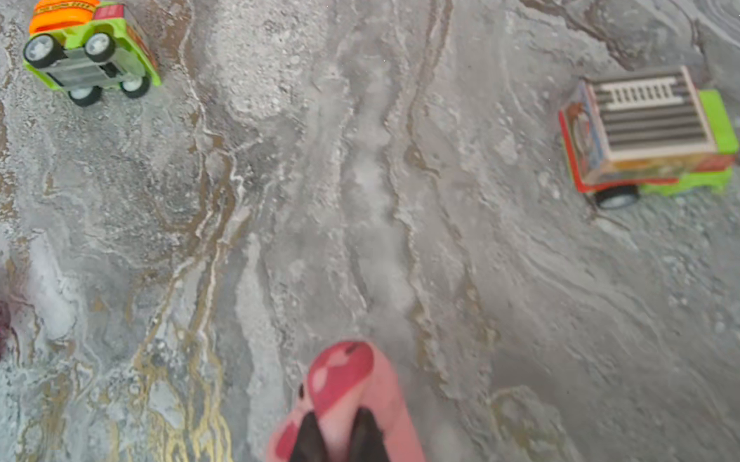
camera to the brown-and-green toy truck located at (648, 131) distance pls 13.7 centimetres or so.
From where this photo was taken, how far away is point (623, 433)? Its depth is about 15.4 centimetres.
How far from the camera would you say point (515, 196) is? I'd estimate 17.2 centimetres.
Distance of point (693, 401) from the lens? Maybe 15.5 centimetres.
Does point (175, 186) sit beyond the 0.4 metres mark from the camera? no
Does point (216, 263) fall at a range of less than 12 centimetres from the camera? no
